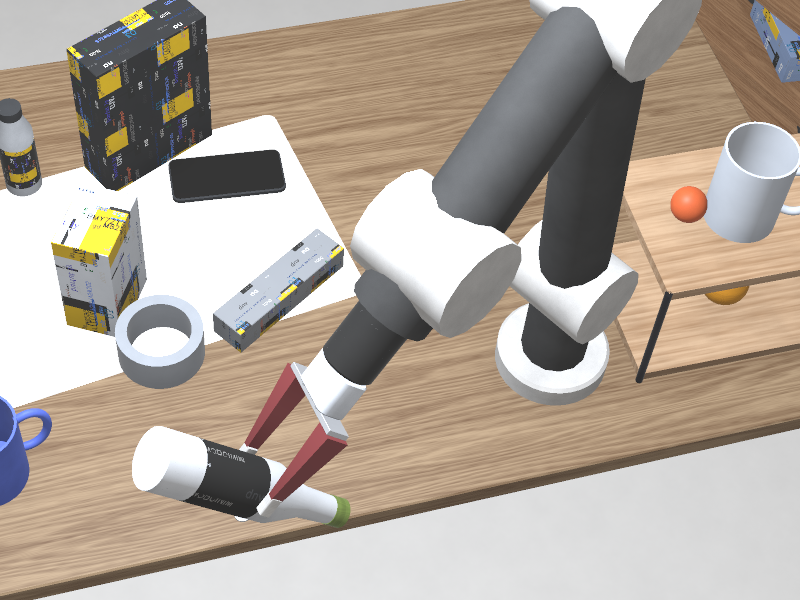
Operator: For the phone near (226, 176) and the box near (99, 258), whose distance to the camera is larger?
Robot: The phone
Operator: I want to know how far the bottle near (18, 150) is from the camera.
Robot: Approximately 6.2 feet
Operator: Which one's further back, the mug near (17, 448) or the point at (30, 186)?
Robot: The point at (30, 186)
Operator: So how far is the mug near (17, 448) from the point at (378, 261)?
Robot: Approximately 1.8 feet
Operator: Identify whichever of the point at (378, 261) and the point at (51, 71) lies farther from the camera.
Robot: The point at (51, 71)
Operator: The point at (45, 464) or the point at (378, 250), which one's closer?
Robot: The point at (378, 250)
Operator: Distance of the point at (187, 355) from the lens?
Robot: Approximately 5.8 feet
